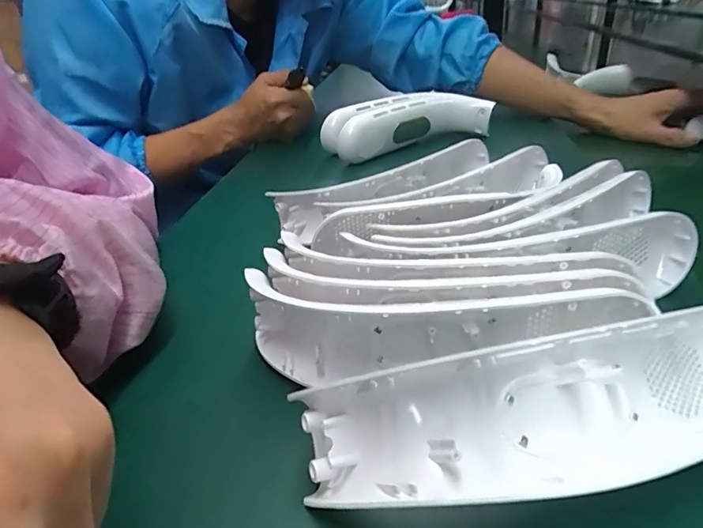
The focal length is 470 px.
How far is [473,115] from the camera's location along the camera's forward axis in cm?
57.5

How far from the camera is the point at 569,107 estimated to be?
59.9 centimetres

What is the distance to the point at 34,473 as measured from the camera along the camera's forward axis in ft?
0.383

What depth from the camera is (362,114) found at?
527 mm

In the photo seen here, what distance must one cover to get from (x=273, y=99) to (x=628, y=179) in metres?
0.431

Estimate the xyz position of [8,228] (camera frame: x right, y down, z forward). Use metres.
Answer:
(-0.149, -0.016, 0.204)

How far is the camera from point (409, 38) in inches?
28.21

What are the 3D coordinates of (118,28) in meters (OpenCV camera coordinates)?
(-0.272, -0.276, 0.548)

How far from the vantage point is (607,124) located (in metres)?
0.562

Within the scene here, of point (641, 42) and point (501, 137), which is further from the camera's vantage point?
point (641, 42)

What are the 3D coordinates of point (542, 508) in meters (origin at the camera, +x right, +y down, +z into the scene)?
(0.062, 0.079, 0.152)

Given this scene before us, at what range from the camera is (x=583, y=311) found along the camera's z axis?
200 millimetres

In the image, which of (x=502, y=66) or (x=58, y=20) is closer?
(x=58, y=20)

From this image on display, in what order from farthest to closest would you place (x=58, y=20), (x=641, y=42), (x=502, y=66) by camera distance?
(x=641, y=42), (x=502, y=66), (x=58, y=20)

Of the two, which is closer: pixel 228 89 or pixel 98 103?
pixel 98 103

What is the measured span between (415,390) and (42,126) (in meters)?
0.272

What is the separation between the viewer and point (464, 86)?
0.697 m

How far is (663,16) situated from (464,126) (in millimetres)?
1861

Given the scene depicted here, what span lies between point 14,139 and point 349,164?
337 millimetres

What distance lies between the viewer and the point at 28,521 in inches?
4.44

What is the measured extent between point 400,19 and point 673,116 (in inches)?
15.45

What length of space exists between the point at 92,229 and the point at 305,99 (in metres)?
0.411

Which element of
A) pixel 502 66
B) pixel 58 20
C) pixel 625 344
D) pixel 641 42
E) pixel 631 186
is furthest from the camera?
pixel 641 42
